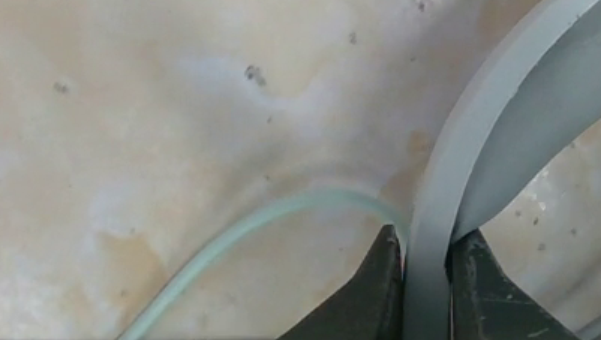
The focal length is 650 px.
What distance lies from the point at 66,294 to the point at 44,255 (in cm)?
1.1

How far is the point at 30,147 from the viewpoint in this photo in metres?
0.168

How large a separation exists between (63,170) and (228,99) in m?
0.042

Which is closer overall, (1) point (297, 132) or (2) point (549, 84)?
(2) point (549, 84)

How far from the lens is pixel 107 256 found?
174mm

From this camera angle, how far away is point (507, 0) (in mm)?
162

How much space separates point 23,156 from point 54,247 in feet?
0.077

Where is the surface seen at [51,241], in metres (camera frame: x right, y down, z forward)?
(-0.059, 0.017, 0.173)

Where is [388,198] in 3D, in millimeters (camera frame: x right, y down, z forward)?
(24, 8, 171)

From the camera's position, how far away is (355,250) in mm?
174

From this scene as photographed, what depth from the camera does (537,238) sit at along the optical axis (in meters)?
0.175

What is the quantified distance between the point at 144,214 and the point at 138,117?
0.080 feet

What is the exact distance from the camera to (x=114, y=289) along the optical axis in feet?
0.575

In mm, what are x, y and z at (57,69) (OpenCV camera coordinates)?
(-55, -24, 165)

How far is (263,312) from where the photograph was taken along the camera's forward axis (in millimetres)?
177

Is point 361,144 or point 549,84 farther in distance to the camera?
point 361,144

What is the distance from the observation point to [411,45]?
0.164m

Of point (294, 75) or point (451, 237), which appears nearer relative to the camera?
point (451, 237)

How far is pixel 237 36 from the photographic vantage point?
0.163 metres

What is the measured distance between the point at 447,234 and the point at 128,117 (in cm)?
8.5

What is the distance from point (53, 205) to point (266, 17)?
69 millimetres
